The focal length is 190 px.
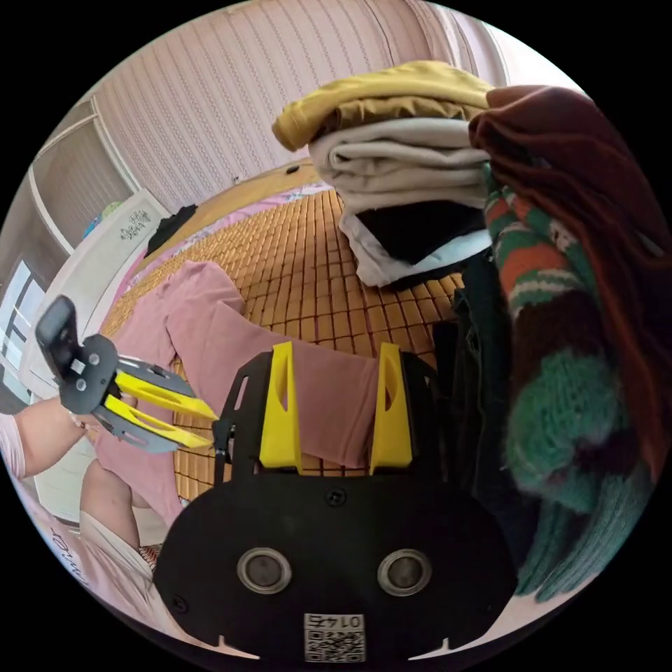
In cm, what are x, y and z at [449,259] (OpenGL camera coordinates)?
(16.2, 11.8, -24.1)

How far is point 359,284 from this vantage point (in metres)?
0.298

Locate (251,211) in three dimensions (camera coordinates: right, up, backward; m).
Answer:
(-0.323, 0.490, -0.607)

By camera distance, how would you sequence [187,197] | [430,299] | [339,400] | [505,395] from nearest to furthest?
[505,395] < [339,400] < [430,299] < [187,197]

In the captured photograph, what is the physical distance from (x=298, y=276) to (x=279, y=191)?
640 millimetres

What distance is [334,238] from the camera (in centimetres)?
37.4

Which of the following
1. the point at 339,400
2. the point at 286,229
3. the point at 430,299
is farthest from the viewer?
the point at 286,229

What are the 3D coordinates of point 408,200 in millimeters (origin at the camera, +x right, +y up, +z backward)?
(68, 133, -150)

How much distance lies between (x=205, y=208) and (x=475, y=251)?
1.578 metres

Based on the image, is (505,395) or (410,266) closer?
(505,395)

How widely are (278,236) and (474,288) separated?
460 millimetres

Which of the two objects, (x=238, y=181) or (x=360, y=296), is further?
(x=238, y=181)

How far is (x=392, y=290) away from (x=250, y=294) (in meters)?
0.254

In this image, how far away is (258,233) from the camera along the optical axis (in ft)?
1.566

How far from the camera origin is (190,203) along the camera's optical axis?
119.8 centimetres

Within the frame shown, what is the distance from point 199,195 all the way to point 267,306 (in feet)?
6.014

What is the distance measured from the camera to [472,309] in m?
0.125

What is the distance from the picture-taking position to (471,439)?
10.6cm

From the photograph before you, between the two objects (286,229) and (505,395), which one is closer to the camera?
(505,395)

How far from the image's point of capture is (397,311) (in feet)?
0.846

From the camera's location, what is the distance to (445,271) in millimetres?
260

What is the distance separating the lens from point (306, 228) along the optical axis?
16.67 inches

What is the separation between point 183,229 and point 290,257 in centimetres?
113.6
